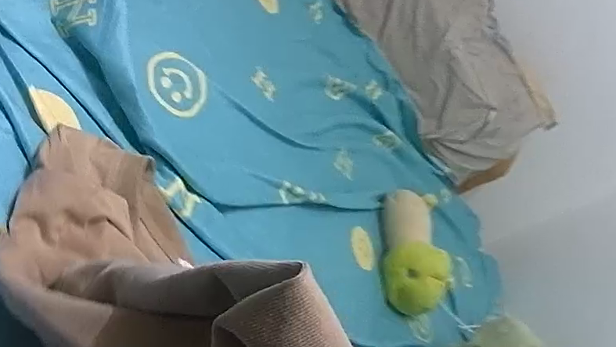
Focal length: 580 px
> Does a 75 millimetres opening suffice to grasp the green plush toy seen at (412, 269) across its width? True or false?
false
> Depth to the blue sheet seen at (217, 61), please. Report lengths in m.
I'd say 0.646 metres.
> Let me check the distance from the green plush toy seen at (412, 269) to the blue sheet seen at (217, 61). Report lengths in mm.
My estimate is 410 millimetres.
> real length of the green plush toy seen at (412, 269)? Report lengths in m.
I make the green plush toy seen at (412, 269) about 0.196 metres.
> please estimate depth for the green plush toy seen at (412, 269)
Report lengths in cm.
The depth is 85.7 centimetres.
